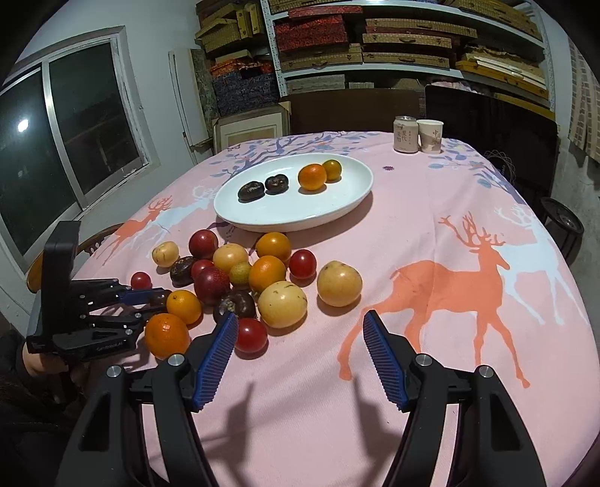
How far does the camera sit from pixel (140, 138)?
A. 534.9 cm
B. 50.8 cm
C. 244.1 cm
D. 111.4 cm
D
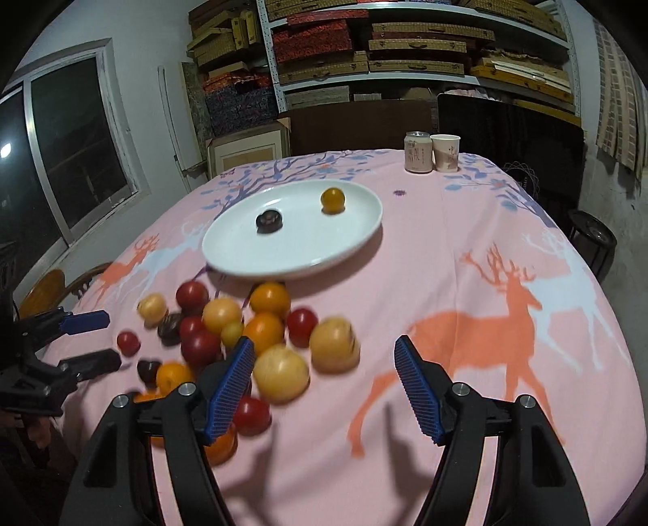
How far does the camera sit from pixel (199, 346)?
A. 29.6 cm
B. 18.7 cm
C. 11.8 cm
B
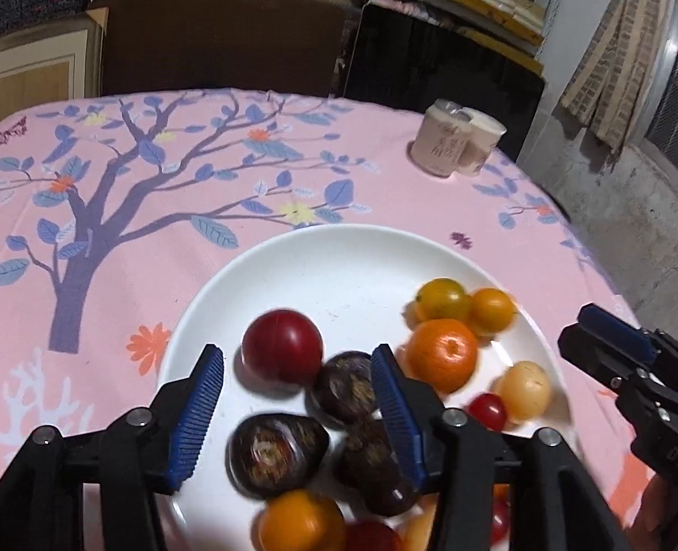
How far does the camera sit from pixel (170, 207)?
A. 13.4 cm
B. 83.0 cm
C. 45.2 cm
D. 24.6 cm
D
